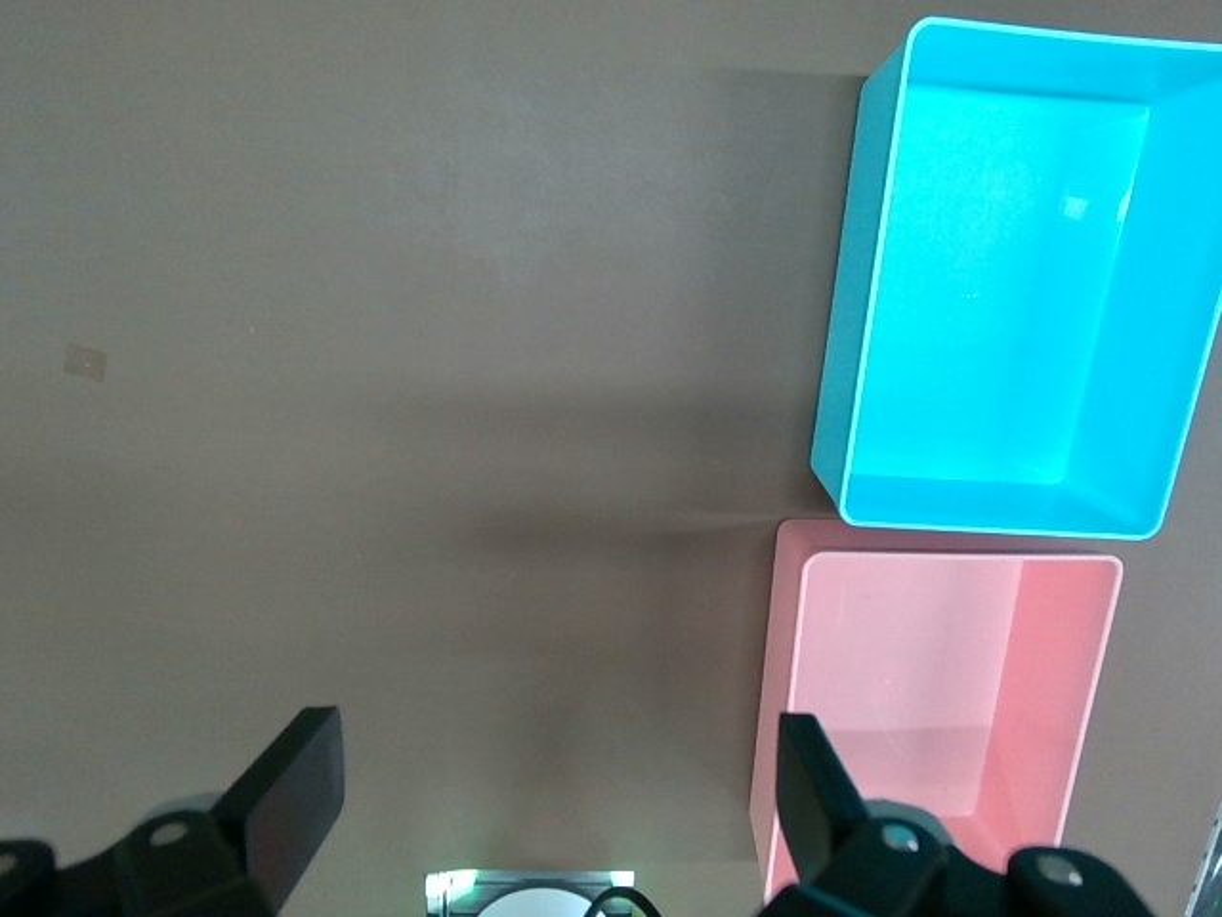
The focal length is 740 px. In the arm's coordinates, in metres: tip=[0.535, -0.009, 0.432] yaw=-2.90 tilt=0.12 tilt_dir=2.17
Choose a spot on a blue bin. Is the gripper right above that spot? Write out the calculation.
Blue bin: pixel (848, 325)
Going straight down, the gripper lands at: (573, 414)
Gap right in the picture ~ 0.196 m
Gap up in the picture ~ 0.070 m
Picture right, in the arm's axes = (cos(yaw), sin(yaw)) = (cos(-2.90), sin(-2.90)) = (-0.971, -0.239)
Picture up, in the arm's axes = (-sin(yaw), cos(yaw)) = (0.239, -0.971)
Move = gap right * picture right + gap up * picture up = 0.196 * (-0.971, -0.239) + 0.070 * (0.239, -0.971) = (-0.174, -0.115) m
Target = tip + move = (0.535, -0.009) + (-0.174, -0.115) = (0.361, -0.124) m
Length of the move = sqrt((-0.174)**2 + (-0.115)**2) = 0.209 m
Lined up (within 0.02 m)? 0.209 >= 0.02, so no
